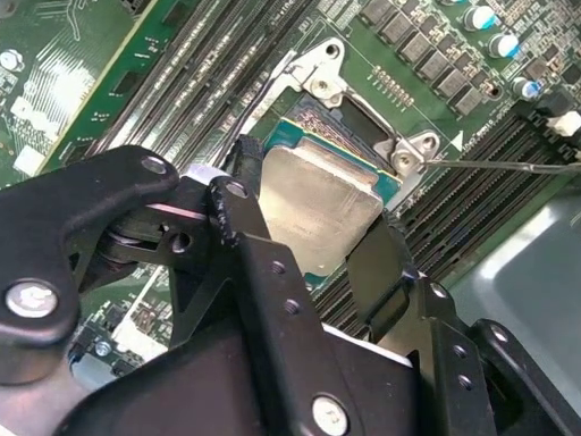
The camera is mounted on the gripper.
Depth-wise, which is further back, the spot at 411,158 or the spot at 180,199? Tell me briefly. Answer: It's the spot at 411,158.
What's the camera depth reading for the spot at 242,6, in inches? Tell me briefly. Answer: Maybe 6.5 in.
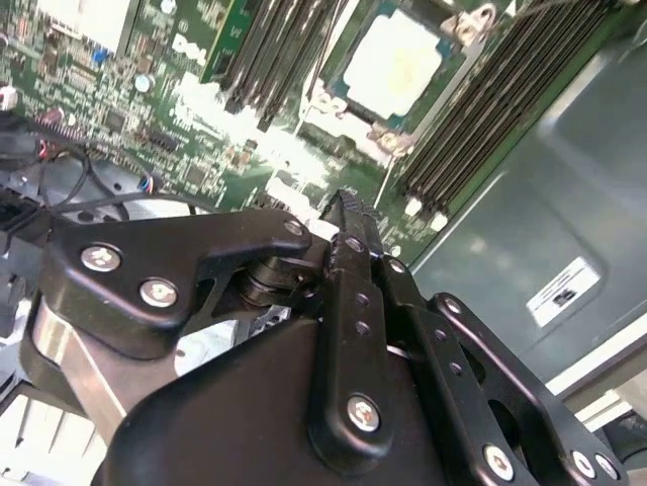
Depth-wise, which is further back, the spot at 568,258 or the spot at 111,301? Tell me briefly. Answer: It's the spot at 568,258.
What's the camera depth reading for the spot at 594,373, in inches? Tell me briefly. Answer: Maybe 5.3 in.
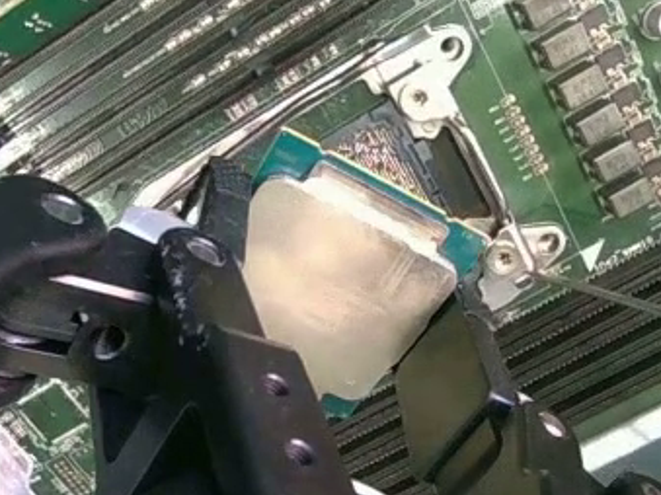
Depth-wise, which is further back, the spot at 576,168 or the spot at 431,345? Tell me briefly. Answer: It's the spot at 576,168.
What's the camera depth reading for the spot at 388,82, in inches? Tell me briefly. Answer: Maybe 7.2 in.
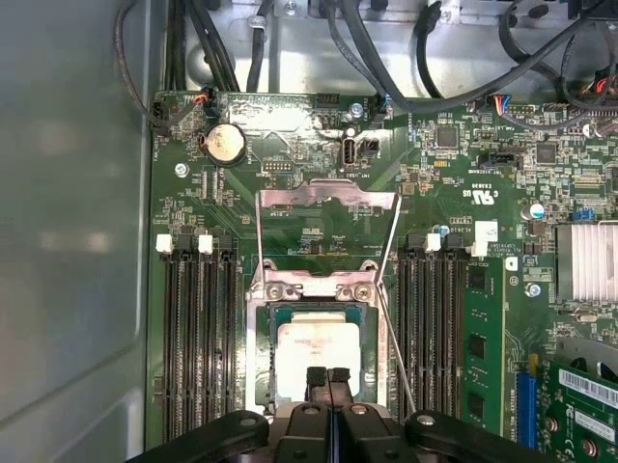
Depth-wise, which is further back, the spot at 599,151 or the spot at 325,400? Tell me briefly. Answer: It's the spot at 599,151.
What's the camera depth reading for the spot at 319,99, in inches? Tell me briefly. Answer: Maybe 8.2 in.
